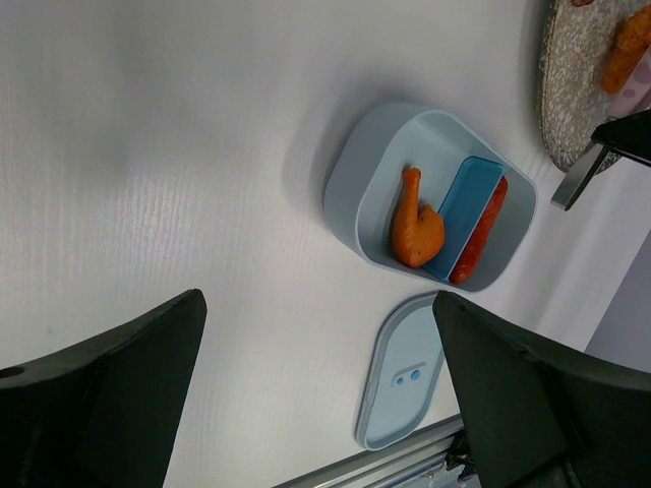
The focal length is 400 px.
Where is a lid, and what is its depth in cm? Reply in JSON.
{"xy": [408, 355], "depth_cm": 38.5}
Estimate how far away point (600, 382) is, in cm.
6.3
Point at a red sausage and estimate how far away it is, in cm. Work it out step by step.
Position in the image: (469, 259)
Edge pixels: (457, 283), (507, 183)
Apparent span = √((507 − 457)² + (283 − 183)²) = 112 px
Physical span ≈ 8.8 cm
Depth = focal length × physical span / apparent span = 400 × 8.8 / 112 = 31.4 cm
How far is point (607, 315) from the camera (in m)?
0.75
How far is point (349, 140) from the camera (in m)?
0.24
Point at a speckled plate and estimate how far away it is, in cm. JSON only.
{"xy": [580, 33], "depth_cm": 31.6}
